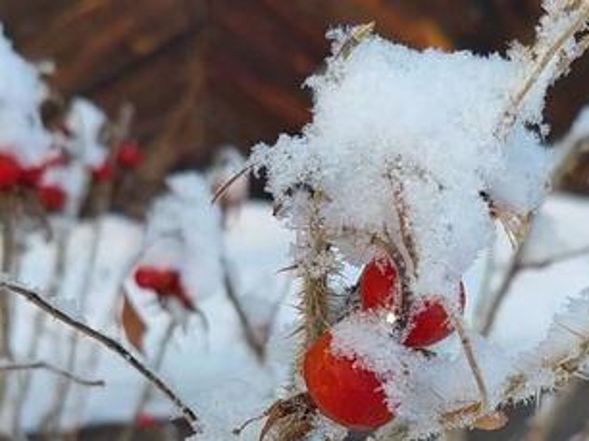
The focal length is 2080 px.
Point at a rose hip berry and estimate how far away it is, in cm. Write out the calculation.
Pixel: (391, 301)
Edges: (362, 272), (449, 336)
Size in the image = sqrt((449 - 362)^2 + (336 - 272)^2) = 108 px
True size: about 2.2 cm
Distance from the camera = focal length * true size / size in the image = 2080 * 2.2 / 108 = 42.4 cm
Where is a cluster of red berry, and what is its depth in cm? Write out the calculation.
Pixel: (355, 376)
Edges: (328, 416), (460, 284)
Size in the image = sqrt((460 - 328)^2 + (416 - 284)^2) = 187 px
True size: about 3.8 cm
Distance from the camera = focal length * true size / size in the image = 2080 * 3.8 / 187 = 42.3 cm
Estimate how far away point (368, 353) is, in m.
0.42
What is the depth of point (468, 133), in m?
0.42
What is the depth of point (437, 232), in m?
0.41
